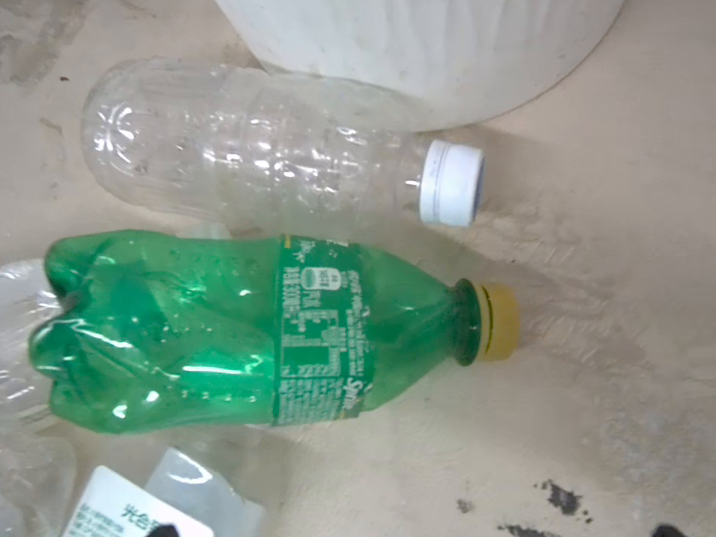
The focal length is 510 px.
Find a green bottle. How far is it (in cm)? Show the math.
Location: (200, 331)
Opposite edges: (34, 332), (518, 332)
Apparent span = 518 − 34 = 484 px
Actual span ≈ 15.8 cm
Depth = focal length × actual span / apparent span = 510 × 15.8 / 484 = 16.6 cm
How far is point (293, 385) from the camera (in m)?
0.156
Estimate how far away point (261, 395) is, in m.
0.156
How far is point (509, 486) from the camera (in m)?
0.205
